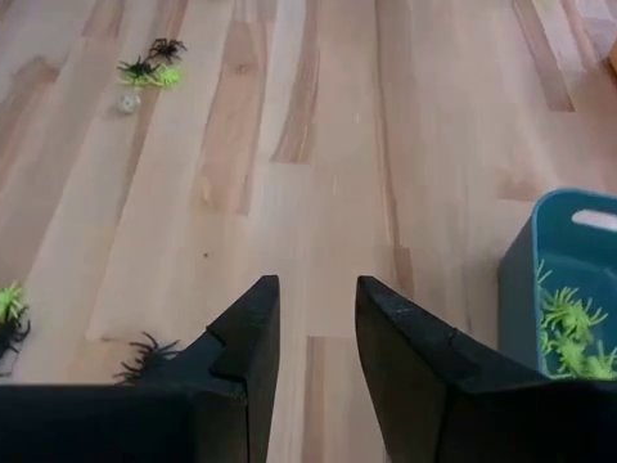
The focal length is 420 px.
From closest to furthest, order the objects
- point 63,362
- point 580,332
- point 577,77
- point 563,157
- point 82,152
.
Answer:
point 63,362, point 580,332, point 82,152, point 563,157, point 577,77

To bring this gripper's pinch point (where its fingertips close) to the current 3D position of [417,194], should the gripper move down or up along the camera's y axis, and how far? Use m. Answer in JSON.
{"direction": "up", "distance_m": 0.044}

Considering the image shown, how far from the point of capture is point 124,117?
0.322m

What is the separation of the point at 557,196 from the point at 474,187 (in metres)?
0.076

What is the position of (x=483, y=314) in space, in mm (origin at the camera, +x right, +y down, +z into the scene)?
(109, 51, 265)

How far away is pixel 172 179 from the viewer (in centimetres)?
29.7

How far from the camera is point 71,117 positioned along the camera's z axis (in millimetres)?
318

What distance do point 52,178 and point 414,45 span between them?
0.329 meters

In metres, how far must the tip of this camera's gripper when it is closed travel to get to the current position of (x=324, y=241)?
0.173

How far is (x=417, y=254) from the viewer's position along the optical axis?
0.283 meters

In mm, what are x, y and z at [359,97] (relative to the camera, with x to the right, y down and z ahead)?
(42, -113, 352)

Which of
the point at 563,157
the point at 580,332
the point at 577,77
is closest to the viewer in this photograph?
the point at 580,332

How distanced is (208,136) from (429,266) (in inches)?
7.40

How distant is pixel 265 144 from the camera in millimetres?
319

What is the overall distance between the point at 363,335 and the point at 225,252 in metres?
0.186

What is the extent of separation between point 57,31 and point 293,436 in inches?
15.55

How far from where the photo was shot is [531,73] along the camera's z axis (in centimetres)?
38.3

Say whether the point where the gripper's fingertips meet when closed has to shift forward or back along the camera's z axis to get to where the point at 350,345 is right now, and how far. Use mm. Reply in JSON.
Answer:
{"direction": "forward", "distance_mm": 139}

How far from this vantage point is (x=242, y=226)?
28.2 cm

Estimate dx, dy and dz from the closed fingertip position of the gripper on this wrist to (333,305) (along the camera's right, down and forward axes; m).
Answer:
(0.010, 0.028, 0.151)

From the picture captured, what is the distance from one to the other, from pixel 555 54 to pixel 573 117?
0.082 m

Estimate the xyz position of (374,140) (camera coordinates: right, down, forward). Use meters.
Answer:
(0.051, -0.071, 0.329)

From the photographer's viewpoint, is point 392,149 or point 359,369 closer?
point 359,369

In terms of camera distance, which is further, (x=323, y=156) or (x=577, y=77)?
(x=577, y=77)

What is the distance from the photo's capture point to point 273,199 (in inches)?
11.60

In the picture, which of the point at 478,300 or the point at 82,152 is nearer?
the point at 478,300

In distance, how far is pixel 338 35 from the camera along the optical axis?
1.281ft
